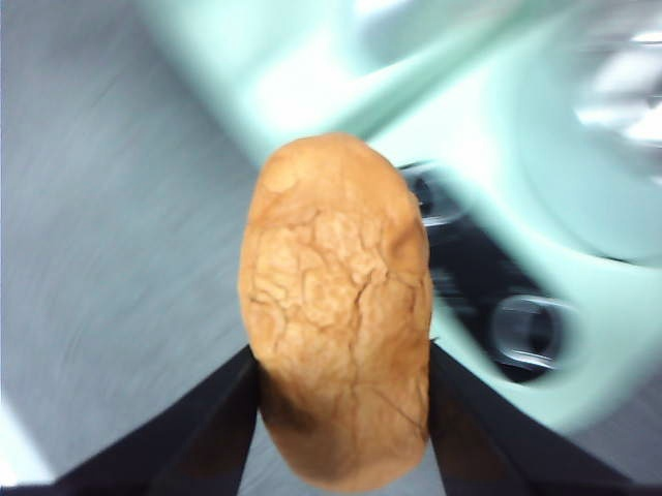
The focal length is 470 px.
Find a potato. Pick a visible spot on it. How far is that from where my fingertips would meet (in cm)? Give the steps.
Where the fingertips would meet: at (343, 358), depth: about 12.3 cm
Potato: at (336, 286), depth: about 10.6 cm
Ahead = object depth - fingertip depth = 10.6 - 12.3 = -1.7 cm
Right of the fingertips: about -0.2 cm
Down from the fingertips: about -2.0 cm
Distance = sqrt(ahead^2 + right^2 + down^2) = sqrt((-1.7)^2 + (-0.2)^2 + (-2.0)^2) = 2.6 cm
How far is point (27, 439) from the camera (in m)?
0.272
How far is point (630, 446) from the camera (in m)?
0.272
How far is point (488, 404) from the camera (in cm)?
8.7
